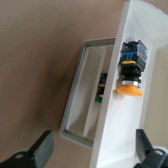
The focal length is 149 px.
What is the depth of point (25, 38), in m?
0.32
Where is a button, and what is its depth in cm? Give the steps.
Position in the image: (132, 71)
Edge pixels: (128, 95), (135, 41)
Size in pixels = sqrt((135 - 128)^2 + (95 - 41)^2) = 54 px
Physical size ≈ 8.3 cm
Depth = focal length * physical size / size in pixels = 149 * 8.3 / 54 = 22.9 cm
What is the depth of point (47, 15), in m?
0.36
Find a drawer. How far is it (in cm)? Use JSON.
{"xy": [153, 99], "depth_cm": 32.9}
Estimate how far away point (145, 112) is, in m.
0.33
